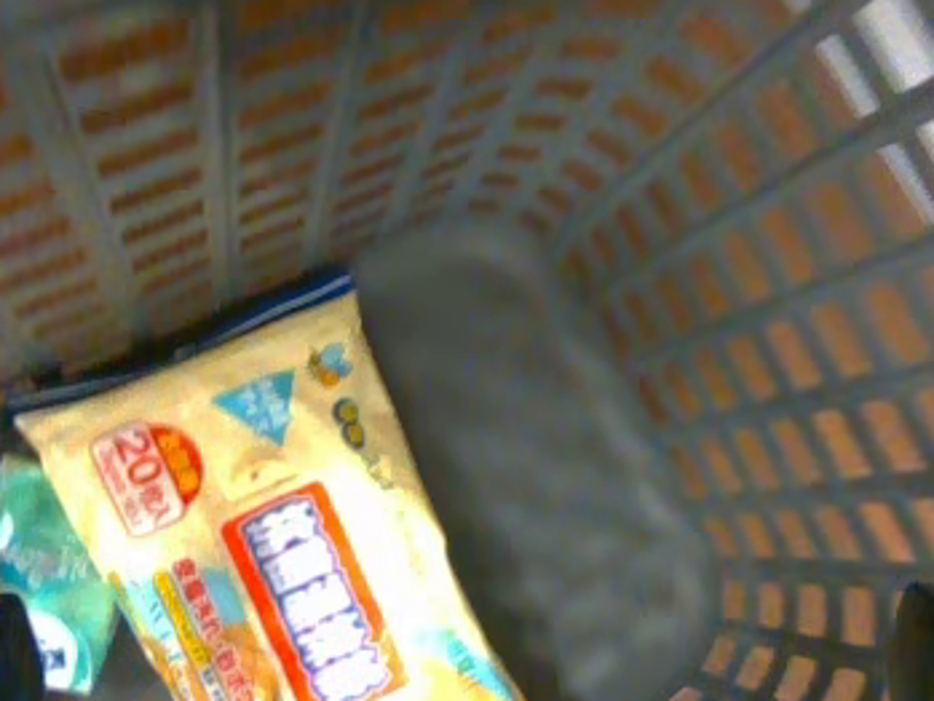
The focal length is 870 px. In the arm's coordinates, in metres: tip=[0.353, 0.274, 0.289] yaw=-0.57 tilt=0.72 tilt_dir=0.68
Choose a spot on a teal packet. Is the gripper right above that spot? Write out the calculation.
Teal packet: pixel (44, 568)
Where the gripper would land: (293, 561)
Error right in the image ≈ -0.085 m
Error up in the image ≈ -0.002 m
Image right, in the arm's axes = (cos(yaw), sin(yaw)) = (cos(-0.57), sin(-0.57)) = (0.842, -0.540)
Image up, in the arm's axes = (-sin(yaw), cos(yaw)) = (0.540, 0.842)
Move = error right × image right + error up × image up = -0.085 × (0.842, -0.540) + (-0.002) × (0.540, 0.842) = (-0.073, 0.044) m
New position = tip + move = (0.353, 0.274) + (-0.073, 0.044) = (0.280, 0.318) m
Length of the move = √((-0.073)² + 0.044²) = 0.085 m
Lined up (within 0.02 m)? 0.085 ≥ 0.02, so no
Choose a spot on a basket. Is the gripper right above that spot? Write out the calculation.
Basket: pixel (739, 124)
Where the gripper would land: (293, 561)
Error right in the image ≈ 0.124 m
Error up in the image ≈ 0.139 m
Image right, in the arm's axes = (cos(yaw), sin(yaw)) = (cos(-0.57), sin(-0.57)) = (0.842, -0.540)
Image up, in the arm's axes = (-sin(yaw), cos(yaw)) = (0.540, 0.842)
Move = error right × image right + error up × image up = 0.124 × (0.842, -0.540) + 0.139 × (0.540, 0.842) = (0.179, 0.050) m
New position = tip + move = (0.353, 0.274) + (0.179, 0.050) = (0.532, 0.324) m
Length of the move = √(0.179² + 0.050²) = 0.186 m
Lined up (within 0.02 m)? 0.186 ≥ 0.02, so no
